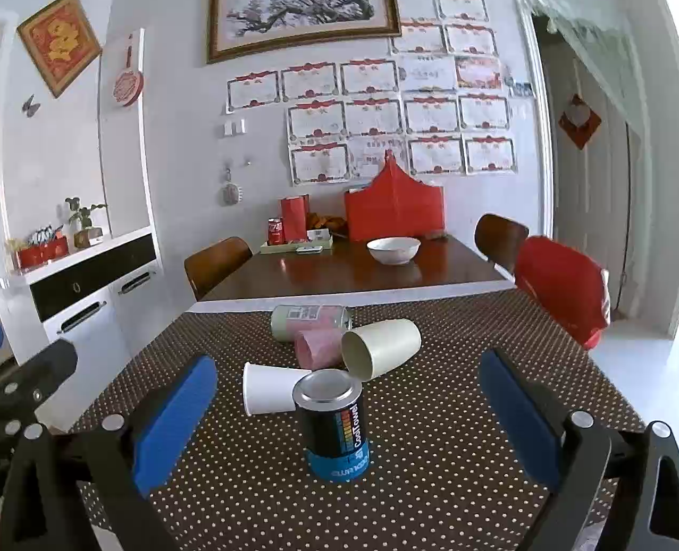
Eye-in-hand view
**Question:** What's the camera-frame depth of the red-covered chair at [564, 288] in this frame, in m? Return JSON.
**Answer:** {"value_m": 0.657}

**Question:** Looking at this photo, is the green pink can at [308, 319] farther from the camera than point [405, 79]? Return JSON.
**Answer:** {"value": false}

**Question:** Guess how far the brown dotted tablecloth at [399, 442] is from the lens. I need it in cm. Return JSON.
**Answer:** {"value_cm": 34.1}

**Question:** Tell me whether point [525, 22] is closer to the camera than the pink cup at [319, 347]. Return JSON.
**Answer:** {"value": false}

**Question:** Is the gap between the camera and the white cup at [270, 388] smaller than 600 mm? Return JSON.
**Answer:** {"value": true}

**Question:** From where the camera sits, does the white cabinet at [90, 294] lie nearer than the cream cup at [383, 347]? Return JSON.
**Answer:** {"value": false}

